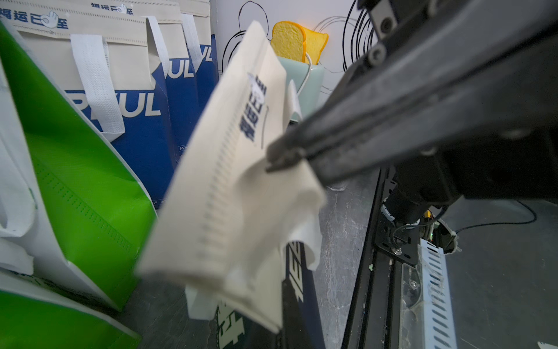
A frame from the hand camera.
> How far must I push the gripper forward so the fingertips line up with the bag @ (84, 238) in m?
0.071 m ahead.
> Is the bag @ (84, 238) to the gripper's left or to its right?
The bag @ (84, 238)? left.
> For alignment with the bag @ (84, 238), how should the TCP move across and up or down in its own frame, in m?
The gripper should go 0.173 m to the left and 0.037 m down.
